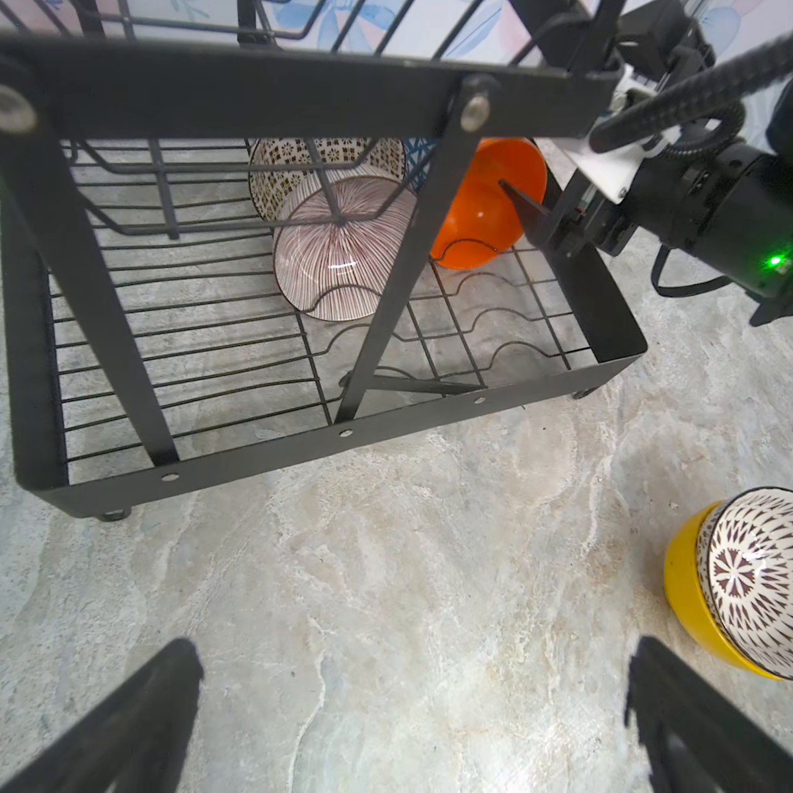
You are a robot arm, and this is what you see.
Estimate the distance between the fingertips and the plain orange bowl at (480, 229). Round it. 15 inches.
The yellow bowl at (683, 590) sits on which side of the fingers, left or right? Right.
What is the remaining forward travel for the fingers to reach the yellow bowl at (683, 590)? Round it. 6 inches.
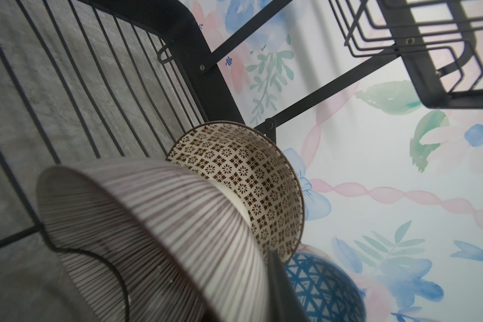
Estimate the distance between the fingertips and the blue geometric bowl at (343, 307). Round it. 6 inches.
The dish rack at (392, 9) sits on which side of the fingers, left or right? Right.
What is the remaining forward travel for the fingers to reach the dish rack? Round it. 5 inches.
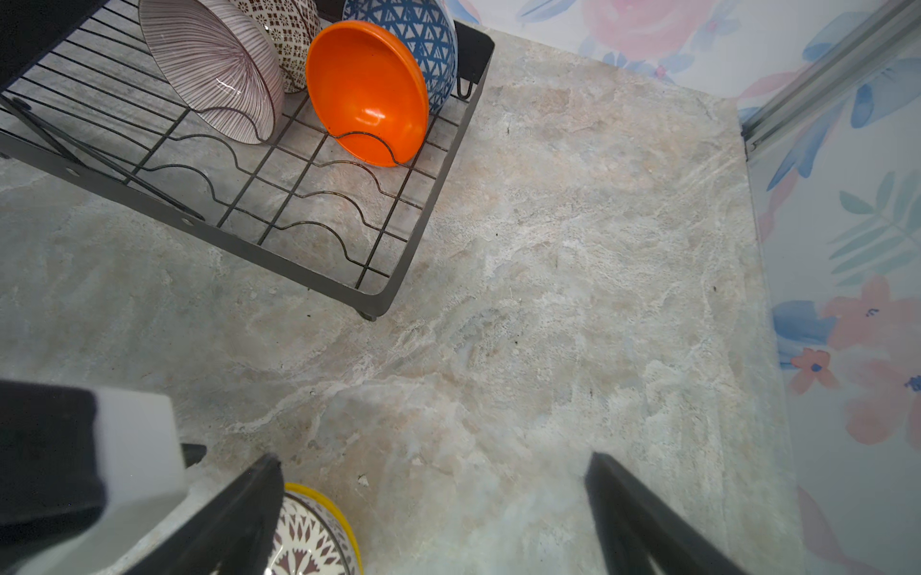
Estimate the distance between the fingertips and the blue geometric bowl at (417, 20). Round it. 12 inches.
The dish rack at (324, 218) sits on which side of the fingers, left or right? Left.
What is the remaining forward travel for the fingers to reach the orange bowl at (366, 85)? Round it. 11 inches.
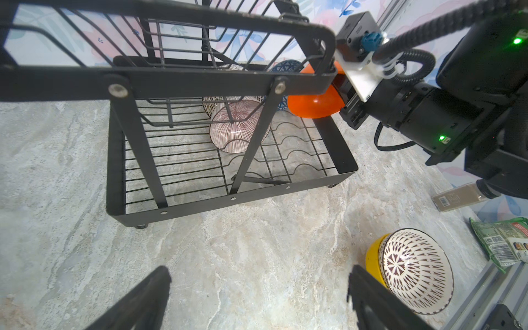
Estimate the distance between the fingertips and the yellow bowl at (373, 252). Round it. 12 inches.
